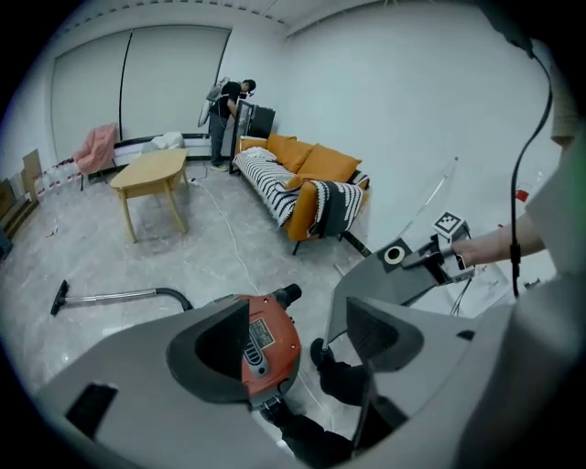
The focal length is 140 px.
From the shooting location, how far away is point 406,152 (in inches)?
30.85

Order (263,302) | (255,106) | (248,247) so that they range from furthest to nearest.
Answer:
1. (255,106)
2. (248,247)
3. (263,302)

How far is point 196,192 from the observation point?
52.70 inches

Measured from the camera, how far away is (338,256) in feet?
3.87

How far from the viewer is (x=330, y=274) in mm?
1003

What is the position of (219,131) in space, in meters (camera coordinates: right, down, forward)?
(-1.166, -1.555, 1.669)

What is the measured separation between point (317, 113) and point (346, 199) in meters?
1.31

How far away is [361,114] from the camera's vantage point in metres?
0.96

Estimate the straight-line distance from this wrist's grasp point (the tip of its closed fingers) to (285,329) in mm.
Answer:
220

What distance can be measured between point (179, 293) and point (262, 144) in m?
1.91

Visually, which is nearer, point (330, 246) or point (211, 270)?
point (211, 270)

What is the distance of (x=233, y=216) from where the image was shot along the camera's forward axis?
120.1cm

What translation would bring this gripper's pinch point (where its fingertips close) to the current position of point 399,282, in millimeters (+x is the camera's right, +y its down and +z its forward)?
(264, 75, 195)

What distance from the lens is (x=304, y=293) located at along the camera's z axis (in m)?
0.83

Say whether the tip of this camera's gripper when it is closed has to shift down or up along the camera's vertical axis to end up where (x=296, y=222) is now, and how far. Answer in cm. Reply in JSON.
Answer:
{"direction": "up", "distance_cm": 12.4}

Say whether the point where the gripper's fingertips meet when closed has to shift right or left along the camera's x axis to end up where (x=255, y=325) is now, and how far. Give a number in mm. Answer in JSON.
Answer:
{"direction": "left", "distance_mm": 94}

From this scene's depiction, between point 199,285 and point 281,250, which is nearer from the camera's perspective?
point 199,285

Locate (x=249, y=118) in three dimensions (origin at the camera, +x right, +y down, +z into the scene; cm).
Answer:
(-70.0, -173.1, 167.7)

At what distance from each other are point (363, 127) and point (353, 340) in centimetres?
148.5

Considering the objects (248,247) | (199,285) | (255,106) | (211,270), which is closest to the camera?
(199,285)

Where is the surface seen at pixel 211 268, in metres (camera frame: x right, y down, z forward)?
(-0.520, 0.218, 0.769)

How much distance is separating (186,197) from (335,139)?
5.517 ft

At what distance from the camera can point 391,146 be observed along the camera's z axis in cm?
86.2

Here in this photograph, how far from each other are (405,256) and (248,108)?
8.002 ft

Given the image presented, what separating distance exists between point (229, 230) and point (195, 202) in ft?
1.86

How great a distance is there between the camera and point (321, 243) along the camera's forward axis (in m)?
1.25
